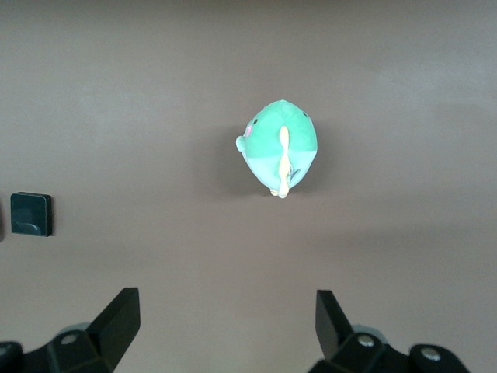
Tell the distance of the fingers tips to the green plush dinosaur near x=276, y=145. 26.2 centimeters
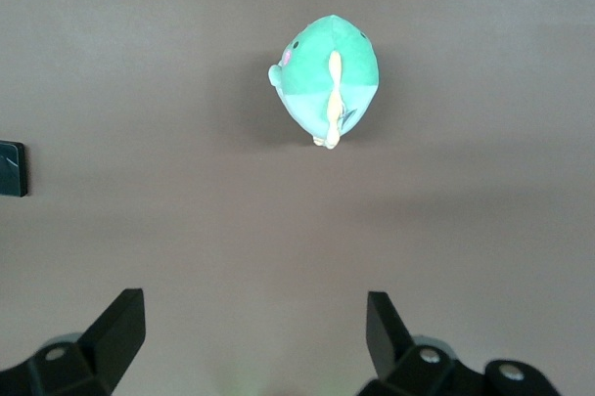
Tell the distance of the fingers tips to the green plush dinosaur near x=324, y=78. 25.3 centimeters
